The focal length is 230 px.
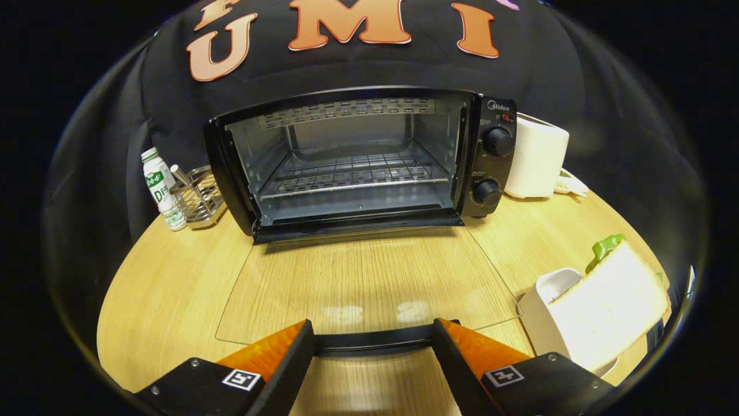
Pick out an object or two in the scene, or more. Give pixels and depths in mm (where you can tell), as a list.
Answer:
- toaster oven (353, 161): 397 mm
- door handle (374, 341): 144 mm
- sandwich (607, 304)
- table (162, 300)

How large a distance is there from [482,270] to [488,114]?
190 mm

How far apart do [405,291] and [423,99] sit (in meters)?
0.214

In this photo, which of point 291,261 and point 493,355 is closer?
point 493,355

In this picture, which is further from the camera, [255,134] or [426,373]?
[255,134]

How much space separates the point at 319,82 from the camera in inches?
21.26

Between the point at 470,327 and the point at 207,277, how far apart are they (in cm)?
30.5

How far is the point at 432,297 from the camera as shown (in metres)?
0.194

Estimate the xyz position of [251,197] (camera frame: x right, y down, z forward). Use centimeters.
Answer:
(-13.3, -1.7, 23.5)

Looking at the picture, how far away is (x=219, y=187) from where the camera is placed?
20.8 centimetres

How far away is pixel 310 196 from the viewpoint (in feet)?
1.016

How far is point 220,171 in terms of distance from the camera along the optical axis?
19.9cm

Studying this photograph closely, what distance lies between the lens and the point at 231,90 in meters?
0.518

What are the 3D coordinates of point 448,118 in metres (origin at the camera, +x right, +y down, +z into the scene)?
(0.093, -0.125, 0.241)

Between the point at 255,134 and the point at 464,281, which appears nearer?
the point at 464,281

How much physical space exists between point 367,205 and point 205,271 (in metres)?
0.241

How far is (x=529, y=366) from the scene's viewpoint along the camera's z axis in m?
0.054

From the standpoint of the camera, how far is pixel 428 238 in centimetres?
26.4
